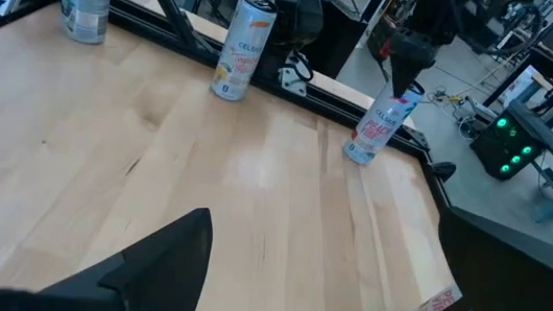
Relative to the hand, does the can at (254, 19) fall on the left or right? Use a full sentence. -> To bring the tool in line with the can at (254, 19), nudge it left.
wrist camera: gripper needs up or down to point at the can at (254, 19)? Use a full sentence. -> In the wrist camera frame, the gripper points at the can at (254, 19) by going up.
How far away along the pointing direction is the can at (254, 19) from the gripper fingertips? Use a full sentence. -> The can at (254, 19) lies ahead of the gripper tips, along the gripper axis, by 415 mm.
